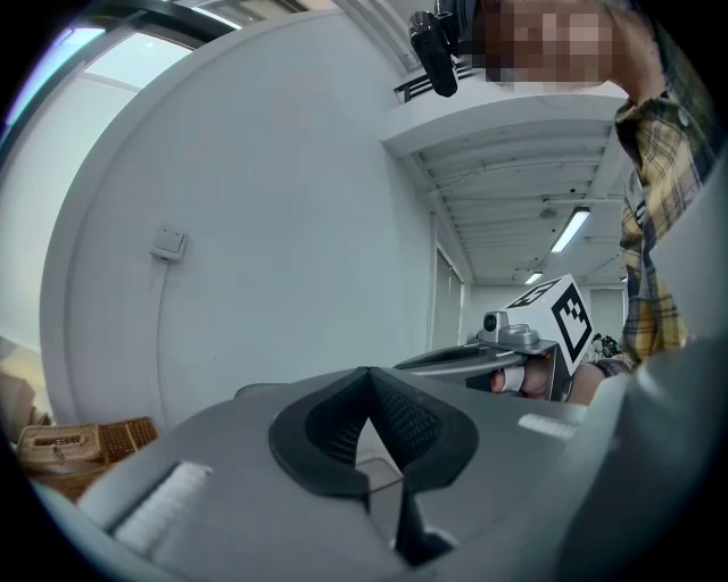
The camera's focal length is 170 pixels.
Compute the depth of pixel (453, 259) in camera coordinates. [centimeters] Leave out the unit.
328.1

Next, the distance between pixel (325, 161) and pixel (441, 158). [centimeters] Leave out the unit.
135.5

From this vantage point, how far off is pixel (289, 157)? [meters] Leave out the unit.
0.554

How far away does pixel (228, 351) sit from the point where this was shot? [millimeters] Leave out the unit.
409

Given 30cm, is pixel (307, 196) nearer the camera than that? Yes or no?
no

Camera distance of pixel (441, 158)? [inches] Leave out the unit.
54.9

